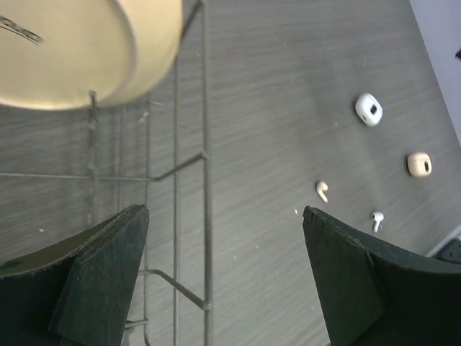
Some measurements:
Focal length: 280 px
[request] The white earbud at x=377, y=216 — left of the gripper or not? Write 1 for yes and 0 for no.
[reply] 0
